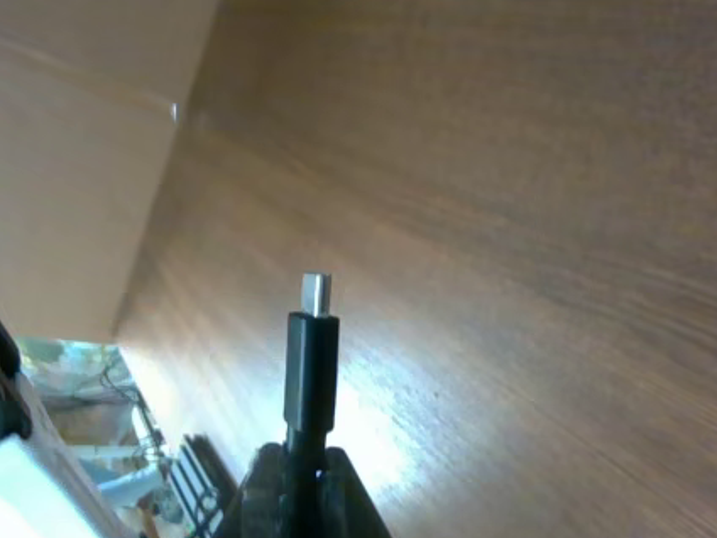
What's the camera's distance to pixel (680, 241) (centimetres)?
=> 29.6 centimetres.
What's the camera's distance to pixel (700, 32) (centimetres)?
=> 30.9 centimetres.
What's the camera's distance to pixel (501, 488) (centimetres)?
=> 34.0 centimetres.
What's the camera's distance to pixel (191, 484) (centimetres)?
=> 56.1 centimetres.
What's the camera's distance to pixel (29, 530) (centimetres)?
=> 29.4 centimetres.
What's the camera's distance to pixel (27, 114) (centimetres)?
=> 67.5 centimetres.
